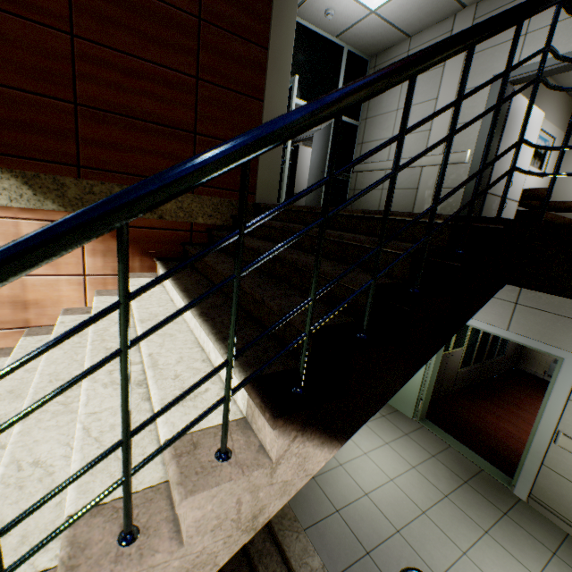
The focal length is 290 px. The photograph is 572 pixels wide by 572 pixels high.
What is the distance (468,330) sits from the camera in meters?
5.88

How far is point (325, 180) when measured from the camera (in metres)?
0.84

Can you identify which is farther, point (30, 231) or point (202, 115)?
point (202, 115)

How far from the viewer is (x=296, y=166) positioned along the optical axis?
367 inches

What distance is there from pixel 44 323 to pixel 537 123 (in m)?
7.63

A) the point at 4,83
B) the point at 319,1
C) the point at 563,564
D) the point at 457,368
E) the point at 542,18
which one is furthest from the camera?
the point at 457,368

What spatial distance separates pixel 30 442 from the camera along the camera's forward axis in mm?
1289

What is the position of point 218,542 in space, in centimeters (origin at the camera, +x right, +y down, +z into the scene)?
(-21, 79, 88)

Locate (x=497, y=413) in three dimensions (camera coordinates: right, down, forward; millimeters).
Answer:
(4330, 2609, 5859)

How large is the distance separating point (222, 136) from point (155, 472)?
3.10 metres

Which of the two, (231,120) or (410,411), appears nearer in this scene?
(231,120)

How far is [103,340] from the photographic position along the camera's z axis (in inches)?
74.9

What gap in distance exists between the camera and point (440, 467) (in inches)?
170

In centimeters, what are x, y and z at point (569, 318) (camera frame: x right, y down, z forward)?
(349, 40, 351)

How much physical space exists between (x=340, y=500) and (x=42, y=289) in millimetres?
4104

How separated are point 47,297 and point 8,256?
9.16 ft

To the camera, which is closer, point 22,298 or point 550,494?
point 22,298

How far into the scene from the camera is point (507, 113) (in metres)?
4.39

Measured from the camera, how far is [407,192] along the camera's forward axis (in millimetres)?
5371

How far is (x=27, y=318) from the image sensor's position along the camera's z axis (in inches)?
105

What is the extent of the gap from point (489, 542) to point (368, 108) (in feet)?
24.1

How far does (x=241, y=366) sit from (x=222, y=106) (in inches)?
116

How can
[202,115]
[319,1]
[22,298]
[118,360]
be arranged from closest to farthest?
1. [118,360]
2. [22,298]
3. [202,115]
4. [319,1]
